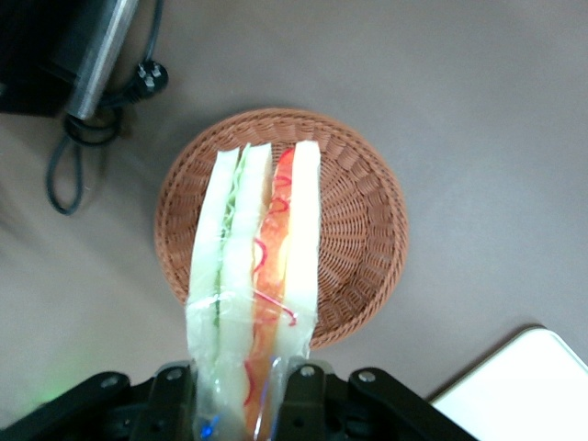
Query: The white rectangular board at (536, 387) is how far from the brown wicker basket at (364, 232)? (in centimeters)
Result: around 34.6 centimeters
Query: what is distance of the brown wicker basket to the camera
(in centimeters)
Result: around 45.7 centimeters
